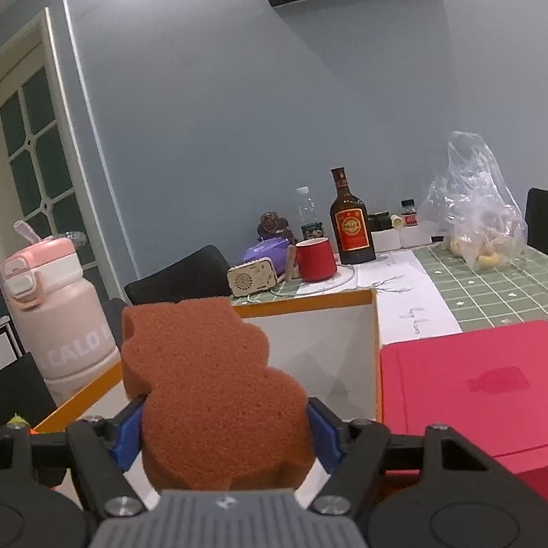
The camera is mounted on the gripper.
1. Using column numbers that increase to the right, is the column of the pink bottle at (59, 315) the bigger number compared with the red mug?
no
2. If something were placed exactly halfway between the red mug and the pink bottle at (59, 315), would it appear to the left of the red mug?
yes
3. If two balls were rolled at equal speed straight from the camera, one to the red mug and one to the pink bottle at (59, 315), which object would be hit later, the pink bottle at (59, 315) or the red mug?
the red mug
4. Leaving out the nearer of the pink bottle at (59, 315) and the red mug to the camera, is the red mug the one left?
yes
